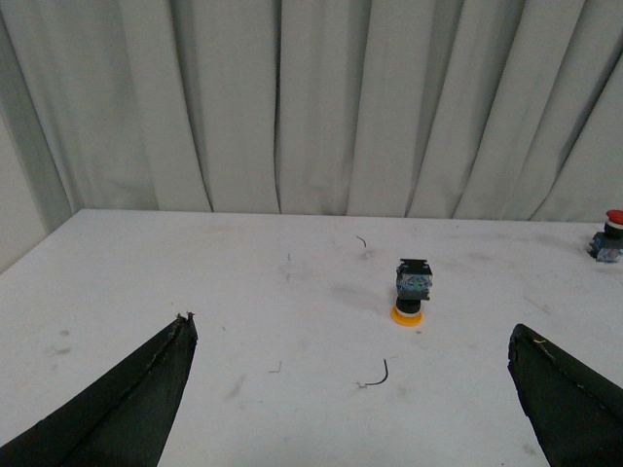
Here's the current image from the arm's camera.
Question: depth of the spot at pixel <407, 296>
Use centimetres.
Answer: That's 44.8 centimetres.

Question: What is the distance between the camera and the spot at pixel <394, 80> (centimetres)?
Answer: Approximately 54.2 centimetres.

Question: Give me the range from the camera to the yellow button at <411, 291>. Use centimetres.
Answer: Maybe 44.3 centimetres.

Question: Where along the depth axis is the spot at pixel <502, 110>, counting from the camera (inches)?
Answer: That's 22.2 inches.

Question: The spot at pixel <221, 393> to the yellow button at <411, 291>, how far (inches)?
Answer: roughly 9.1 inches

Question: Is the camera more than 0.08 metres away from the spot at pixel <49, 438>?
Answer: No.

